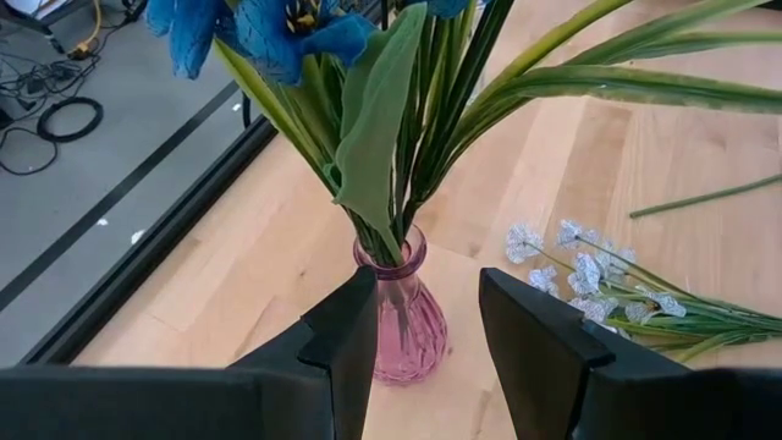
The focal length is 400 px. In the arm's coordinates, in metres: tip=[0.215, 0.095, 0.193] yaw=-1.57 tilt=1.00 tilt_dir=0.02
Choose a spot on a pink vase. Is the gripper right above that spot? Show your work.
Pink vase: at (411, 364)
Where the gripper would land: (422, 431)
Error right in the picture ~ -0.006 m
Error up in the picture ~ 0.034 m
Picture right, in the arm's axes = (cos(yaw), sin(yaw)) = (cos(-1.57), sin(-1.57)) = (0.001, -1.000)
Picture up, in the arm's axes = (-sin(yaw), cos(yaw)) = (1.000, 0.001)
Move = error right * picture right + error up * picture up = -0.006 * (0.001, -1.000) + 0.034 * (1.000, 0.001) = (0.034, 0.006) m
Goal = tip + move = (0.215, 0.095) + (0.034, 0.006) = (0.249, 0.101) m
Distance to move = sqrt(0.034**2 + 0.006**2) = 0.035 m
Lined up (within 0.02 m)? 0.035 >= 0.02, so no
